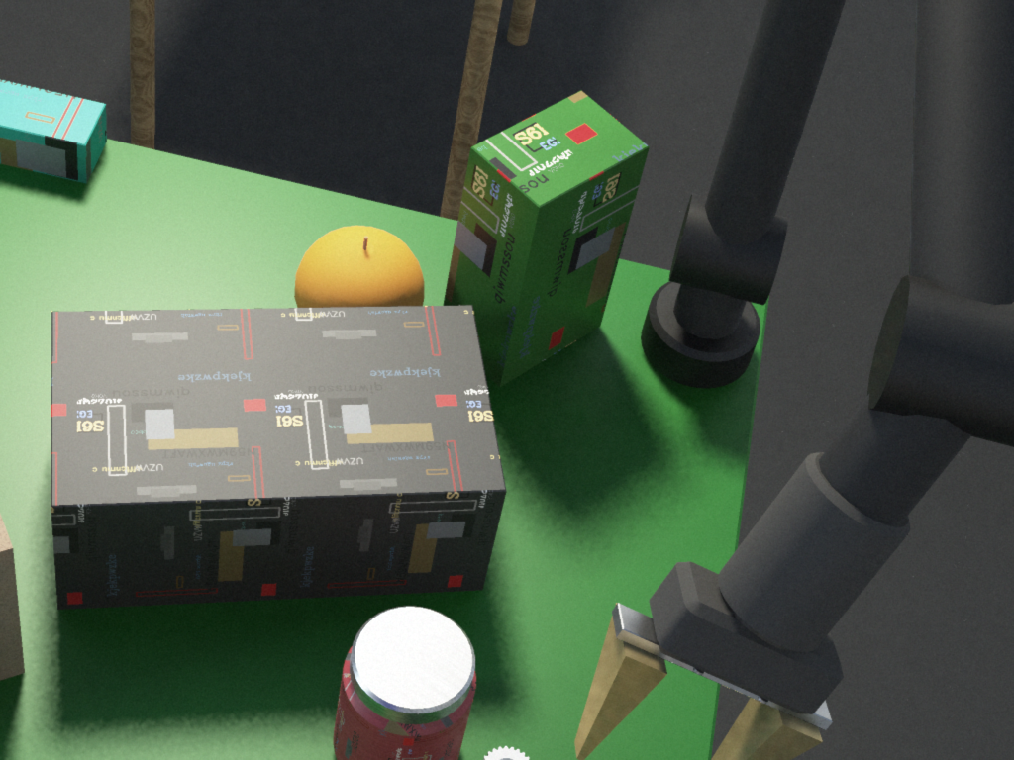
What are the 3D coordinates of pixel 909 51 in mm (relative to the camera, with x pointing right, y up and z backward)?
(553, 451, -2608)

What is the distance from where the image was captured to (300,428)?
105.1 cm

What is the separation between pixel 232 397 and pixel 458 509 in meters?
0.141

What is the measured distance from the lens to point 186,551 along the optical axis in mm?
1044

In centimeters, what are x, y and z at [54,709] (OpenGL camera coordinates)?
(-24.5, -17.9, -103.1)

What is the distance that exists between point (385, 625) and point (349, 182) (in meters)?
1.361

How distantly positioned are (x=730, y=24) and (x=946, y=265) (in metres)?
1.884

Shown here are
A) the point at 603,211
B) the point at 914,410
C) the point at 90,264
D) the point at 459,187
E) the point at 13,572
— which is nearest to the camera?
the point at 914,410

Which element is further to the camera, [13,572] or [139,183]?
[139,183]

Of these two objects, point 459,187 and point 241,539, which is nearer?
point 241,539

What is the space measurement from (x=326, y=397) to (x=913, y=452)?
403 millimetres

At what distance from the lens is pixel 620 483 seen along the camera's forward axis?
1187 mm

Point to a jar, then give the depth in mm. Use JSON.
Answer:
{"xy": [405, 688], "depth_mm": 962}

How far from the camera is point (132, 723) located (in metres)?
1.032

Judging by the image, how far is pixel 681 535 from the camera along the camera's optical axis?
1167 millimetres

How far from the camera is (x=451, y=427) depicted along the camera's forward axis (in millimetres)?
1067

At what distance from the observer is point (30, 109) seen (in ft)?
4.174

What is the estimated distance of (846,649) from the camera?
1955mm
